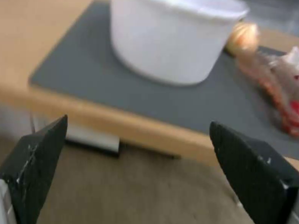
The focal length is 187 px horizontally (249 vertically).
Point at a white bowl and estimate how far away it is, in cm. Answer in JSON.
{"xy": [173, 35], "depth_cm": 26.3}
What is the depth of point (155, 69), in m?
0.297
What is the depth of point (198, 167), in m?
1.299
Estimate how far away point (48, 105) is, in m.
0.257
